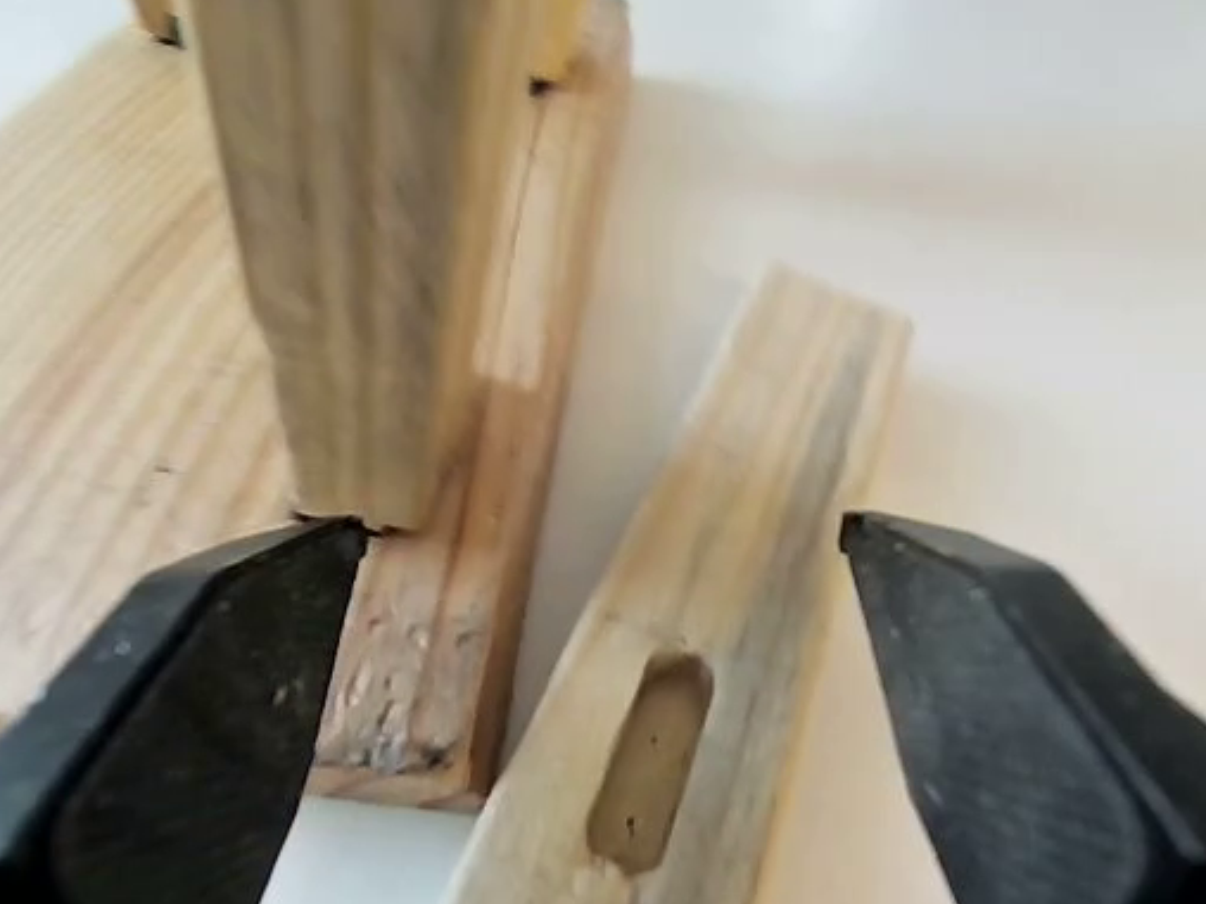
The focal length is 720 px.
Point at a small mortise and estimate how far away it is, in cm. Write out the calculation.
Position in the image: (639, 793)
Edges: (617, 862), (686, 655)
Size in pixels = √((686 − 617)² + (862 − 655)²) = 218 px
Real size ≈ 2.9 cm
Depth = focal length × real size ÷ size in pixels = 720 × 2.9 ÷ 218 = 9.6 cm
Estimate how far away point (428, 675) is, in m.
0.103
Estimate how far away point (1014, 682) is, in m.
0.062
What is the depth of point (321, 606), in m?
0.086
